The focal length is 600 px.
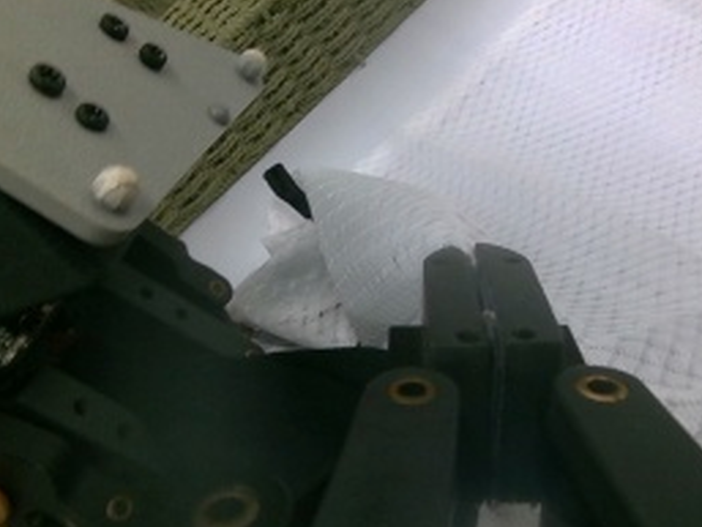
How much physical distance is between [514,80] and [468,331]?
0.249 meters

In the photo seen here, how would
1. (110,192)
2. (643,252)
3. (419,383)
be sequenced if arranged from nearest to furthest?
(110,192) < (419,383) < (643,252)

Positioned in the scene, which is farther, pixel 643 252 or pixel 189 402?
pixel 643 252

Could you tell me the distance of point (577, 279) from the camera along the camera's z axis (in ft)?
0.851

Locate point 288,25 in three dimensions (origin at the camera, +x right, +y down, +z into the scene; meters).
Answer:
(-0.033, -0.129, 0.325)

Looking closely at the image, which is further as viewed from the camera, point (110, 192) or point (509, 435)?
point (509, 435)

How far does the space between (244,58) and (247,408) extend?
0.083 m

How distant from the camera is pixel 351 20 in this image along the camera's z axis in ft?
1.127

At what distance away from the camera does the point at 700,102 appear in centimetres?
26.9

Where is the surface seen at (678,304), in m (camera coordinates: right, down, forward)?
(0.139, 0.018, 0.238)

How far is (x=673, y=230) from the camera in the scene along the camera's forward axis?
25.1 cm

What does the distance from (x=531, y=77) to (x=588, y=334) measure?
148mm

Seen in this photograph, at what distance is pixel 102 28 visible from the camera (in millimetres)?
79

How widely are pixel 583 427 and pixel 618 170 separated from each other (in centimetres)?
22.7

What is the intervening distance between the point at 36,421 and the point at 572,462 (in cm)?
8.2

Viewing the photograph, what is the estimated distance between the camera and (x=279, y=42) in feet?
1.075

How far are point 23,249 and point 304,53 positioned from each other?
28.9 centimetres

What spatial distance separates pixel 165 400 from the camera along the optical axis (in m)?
0.148

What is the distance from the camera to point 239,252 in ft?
1.127

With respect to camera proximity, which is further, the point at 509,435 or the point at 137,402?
the point at 137,402

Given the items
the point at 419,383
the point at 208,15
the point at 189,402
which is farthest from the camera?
the point at 208,15

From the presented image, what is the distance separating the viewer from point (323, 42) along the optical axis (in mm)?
343

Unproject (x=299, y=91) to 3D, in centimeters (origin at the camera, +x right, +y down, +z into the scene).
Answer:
(-2.9, -10.1, 35.3)
